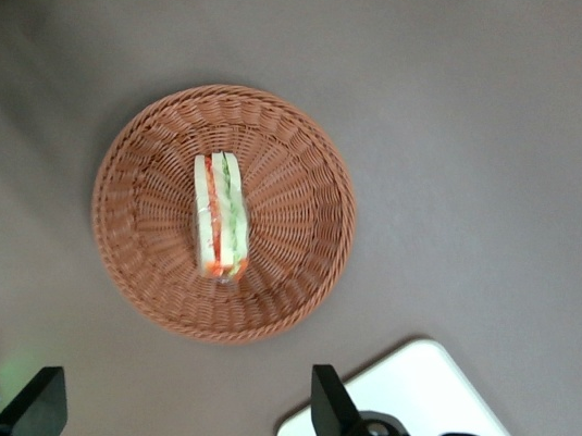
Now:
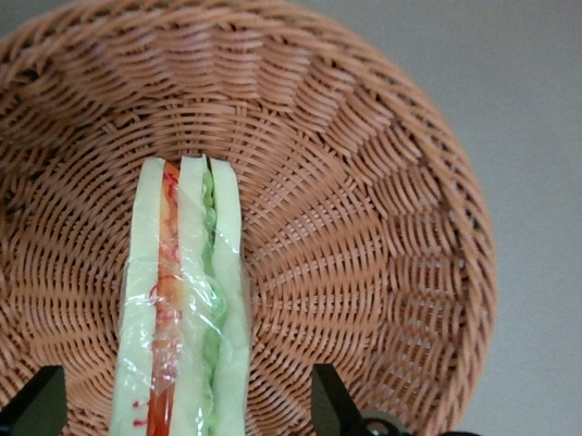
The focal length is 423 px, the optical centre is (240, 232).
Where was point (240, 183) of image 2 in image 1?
[239, 161]
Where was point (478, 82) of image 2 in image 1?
[345, 102]
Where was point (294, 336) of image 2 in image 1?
[272, 232]
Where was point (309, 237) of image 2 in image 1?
[274, 184]
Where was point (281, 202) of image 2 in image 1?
[259, 169]
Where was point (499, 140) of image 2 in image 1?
[360, 128]
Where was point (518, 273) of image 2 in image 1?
[380, 191]
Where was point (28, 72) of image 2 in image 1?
[148, 126]
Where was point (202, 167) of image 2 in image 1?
[221, 157]
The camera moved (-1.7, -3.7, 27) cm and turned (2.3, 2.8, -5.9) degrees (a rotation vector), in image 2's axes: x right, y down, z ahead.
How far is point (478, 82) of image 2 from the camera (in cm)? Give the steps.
Match in image 1: (345, 102)
Lens distortion: small
With the camera's turn undone = (345, 102) rotated by (-2.3, -2.8, 5.9) degrees = (334, 132)
Parallax in x = 334 - 478 = -144 px
Pixels from centre = 334 - 240 = 94 px
Depth = (focal length · move right - pixels from centre · move ahead) / parallax = (423 · (-1.7) - 94 · 27) / (-144) = (-719.1 - 2538) / (-144) = -3257.1 / (-144) = 22.6 cm
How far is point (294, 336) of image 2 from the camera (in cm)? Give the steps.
Match in image 1: (272, 232)
Lens distortion: small
With the camera's turn undone = (272, 232) rotated by (-2.3, -2.8, 5.9) degrees = (250, 251)
Parallax in y = 251 - 336 = -85 px
Pixels from centre = 251 - 232 = 19 px
Depth = (focal length · move down - pixels from centre · move ahead) / parallax = (423 · (-3.7) - 19 · 27) / (-85) = (-1565.1 - 513) / (-85) = -2078.1 / (-85) = 24.4 cm
